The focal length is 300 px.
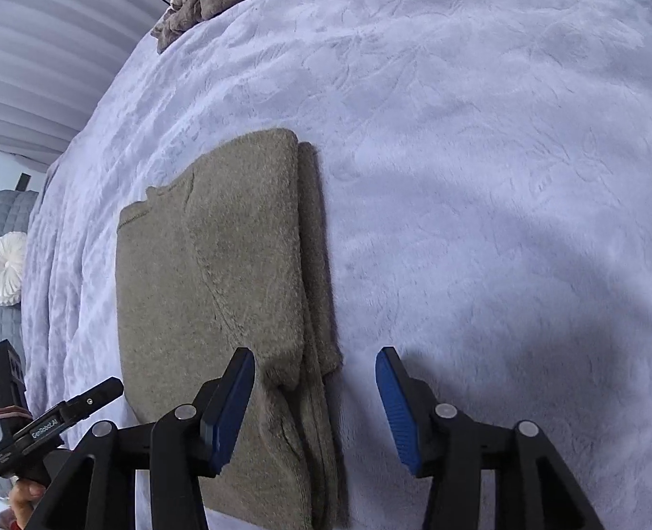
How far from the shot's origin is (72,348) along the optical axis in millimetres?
422

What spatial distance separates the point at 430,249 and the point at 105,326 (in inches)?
15.93

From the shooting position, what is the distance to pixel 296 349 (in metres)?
0.132

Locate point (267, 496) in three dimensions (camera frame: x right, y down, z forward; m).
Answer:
(-0.030, 0.122, 0.119)

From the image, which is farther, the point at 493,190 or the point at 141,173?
the point at 141,173

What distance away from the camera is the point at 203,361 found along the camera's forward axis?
16.4 cm

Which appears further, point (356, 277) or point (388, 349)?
point (356, 277)

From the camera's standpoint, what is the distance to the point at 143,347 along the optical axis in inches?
7.84

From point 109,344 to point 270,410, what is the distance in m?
0.319

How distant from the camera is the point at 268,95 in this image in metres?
0.204

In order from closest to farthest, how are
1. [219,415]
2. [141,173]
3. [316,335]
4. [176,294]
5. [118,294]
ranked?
[219,415]
[316,335]
[176,294]
[118,294]
[141,173]

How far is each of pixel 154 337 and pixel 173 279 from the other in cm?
4.8

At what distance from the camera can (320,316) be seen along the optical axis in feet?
0.495

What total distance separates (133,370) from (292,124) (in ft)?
0.761

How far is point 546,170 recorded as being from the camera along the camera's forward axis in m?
0.103

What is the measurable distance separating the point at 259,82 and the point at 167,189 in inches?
4.91

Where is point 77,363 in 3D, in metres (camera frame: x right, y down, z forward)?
(-0.473, 0.182, 0.393)

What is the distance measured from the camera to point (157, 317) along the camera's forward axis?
7.77 inches

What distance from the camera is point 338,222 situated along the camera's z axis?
0.161 metres

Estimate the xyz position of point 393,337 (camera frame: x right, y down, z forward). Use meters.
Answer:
(0.032, 0.033, 0.132)

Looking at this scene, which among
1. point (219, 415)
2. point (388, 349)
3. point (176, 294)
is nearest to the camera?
point (219, 415)

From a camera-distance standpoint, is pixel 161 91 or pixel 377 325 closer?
pixel 377 325

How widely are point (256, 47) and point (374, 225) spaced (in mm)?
226
